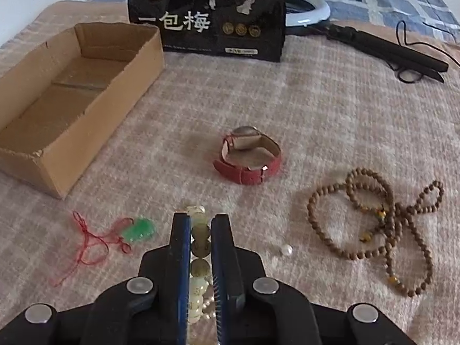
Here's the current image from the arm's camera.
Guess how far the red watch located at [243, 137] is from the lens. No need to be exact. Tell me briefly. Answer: 322 millimeters or so.
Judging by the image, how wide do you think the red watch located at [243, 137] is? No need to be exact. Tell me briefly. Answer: 62 millimeters, roughly.
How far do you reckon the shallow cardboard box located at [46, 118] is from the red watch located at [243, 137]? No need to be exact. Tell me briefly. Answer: 254 millimeters or so.
